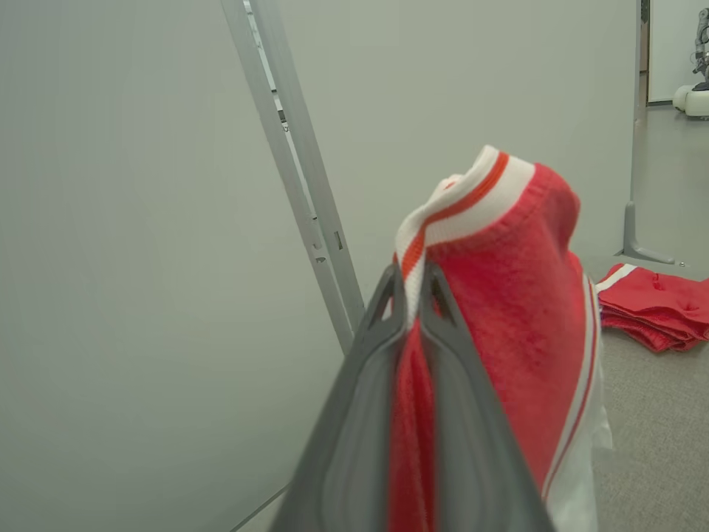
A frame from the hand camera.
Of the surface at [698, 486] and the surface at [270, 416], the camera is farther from the surface at [270, 416].
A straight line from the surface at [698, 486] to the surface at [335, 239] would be 57.1 centimeters long.
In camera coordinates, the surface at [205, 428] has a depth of 61.2 centimeters.
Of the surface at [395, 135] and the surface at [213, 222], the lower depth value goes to the surface at [213, 222].
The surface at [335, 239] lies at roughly 67.0 centimeters from the camera.
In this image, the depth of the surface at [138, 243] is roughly 50.5 centimeters.
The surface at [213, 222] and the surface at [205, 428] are 33.3 centimeters apart.
